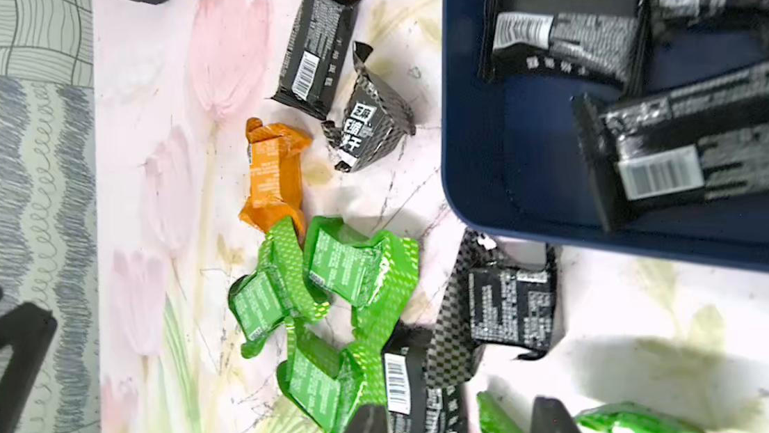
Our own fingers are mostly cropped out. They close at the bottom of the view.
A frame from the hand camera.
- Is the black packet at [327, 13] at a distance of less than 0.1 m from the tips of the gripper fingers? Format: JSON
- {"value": false}
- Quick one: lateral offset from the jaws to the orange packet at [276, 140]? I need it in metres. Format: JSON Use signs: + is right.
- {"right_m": -0.12}
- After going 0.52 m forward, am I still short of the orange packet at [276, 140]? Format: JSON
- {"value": false}
